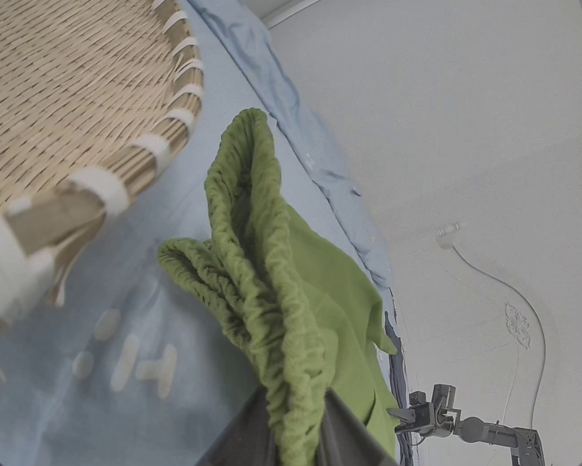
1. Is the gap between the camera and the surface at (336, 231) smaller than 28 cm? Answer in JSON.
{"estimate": false}
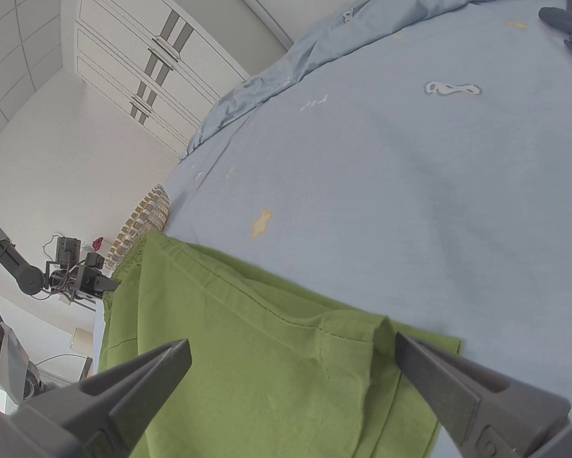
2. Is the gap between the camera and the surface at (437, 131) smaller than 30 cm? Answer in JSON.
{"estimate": true}
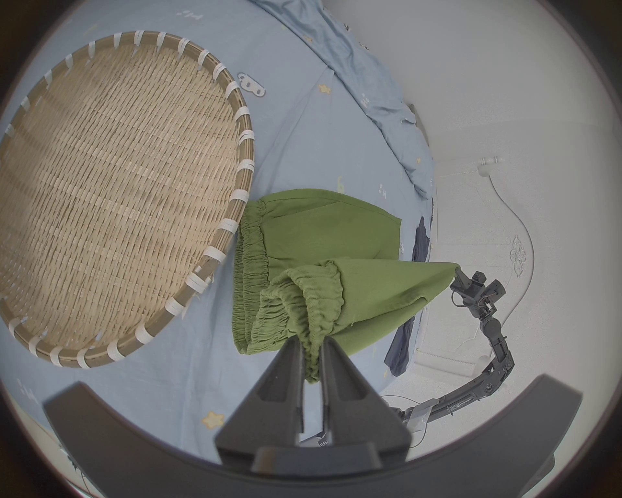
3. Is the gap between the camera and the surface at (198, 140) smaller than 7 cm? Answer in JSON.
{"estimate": false}
